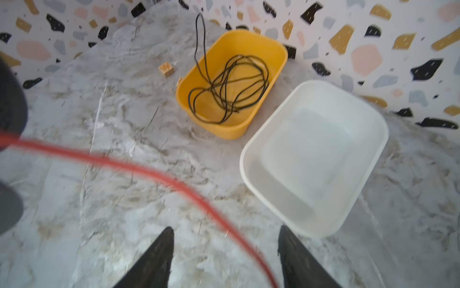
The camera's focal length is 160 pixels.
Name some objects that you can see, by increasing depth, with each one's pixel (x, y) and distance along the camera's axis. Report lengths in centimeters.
white plastic bin: [309, 163]; 31.1 cm
black cable: [218, 87]; 39.6 cm
yellow plastic bin: [231, 43]; 40.0 cm
small wooden cube: [166, 68]; 41.7 cm

